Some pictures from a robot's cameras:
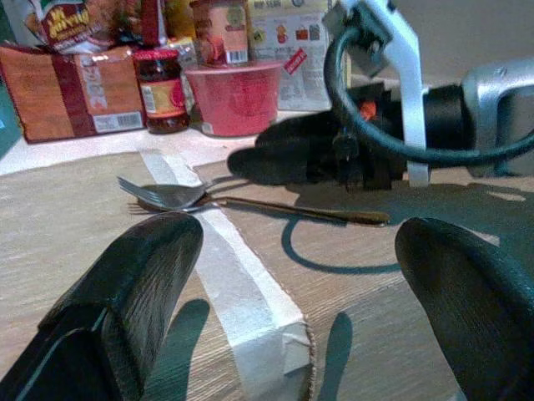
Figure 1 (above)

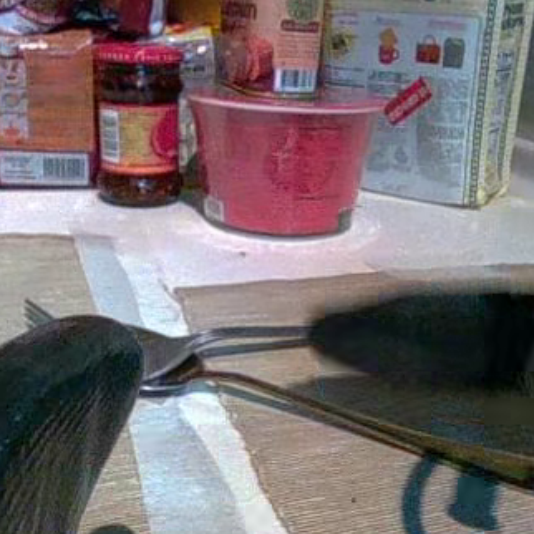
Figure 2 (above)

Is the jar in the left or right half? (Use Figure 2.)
left
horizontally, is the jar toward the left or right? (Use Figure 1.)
left
